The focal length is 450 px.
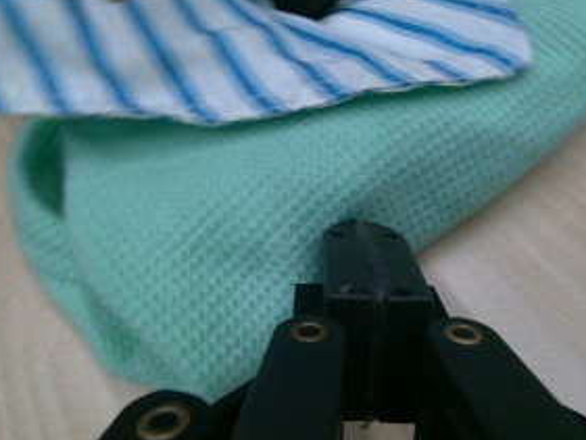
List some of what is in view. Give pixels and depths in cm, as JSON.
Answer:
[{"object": "green weave", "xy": [290, 215], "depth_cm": 9.3}]

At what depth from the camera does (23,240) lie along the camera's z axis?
13.5 cm

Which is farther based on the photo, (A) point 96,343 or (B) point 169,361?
(A) point 96,343

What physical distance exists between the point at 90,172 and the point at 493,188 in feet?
0.342

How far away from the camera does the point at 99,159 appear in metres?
0.120

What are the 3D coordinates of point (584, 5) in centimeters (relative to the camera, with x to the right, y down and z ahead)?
(7.7, -5.7, 11.6)

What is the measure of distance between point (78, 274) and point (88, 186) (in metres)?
0.026

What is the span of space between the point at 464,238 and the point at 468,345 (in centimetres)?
6.2

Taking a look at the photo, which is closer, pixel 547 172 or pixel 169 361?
pixel 169 361

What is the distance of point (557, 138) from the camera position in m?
0.116

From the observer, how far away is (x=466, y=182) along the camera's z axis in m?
0.111

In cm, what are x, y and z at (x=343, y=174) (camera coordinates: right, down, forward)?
(1.1, -1.0, 10.2)

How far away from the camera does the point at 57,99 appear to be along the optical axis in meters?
0.112

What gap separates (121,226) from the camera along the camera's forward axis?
110 mm

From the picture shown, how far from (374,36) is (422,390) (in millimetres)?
95

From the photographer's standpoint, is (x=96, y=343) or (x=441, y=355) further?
(x=96, y=343)

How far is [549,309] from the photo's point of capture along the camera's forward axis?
10.9 cm

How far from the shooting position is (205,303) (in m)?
0.090
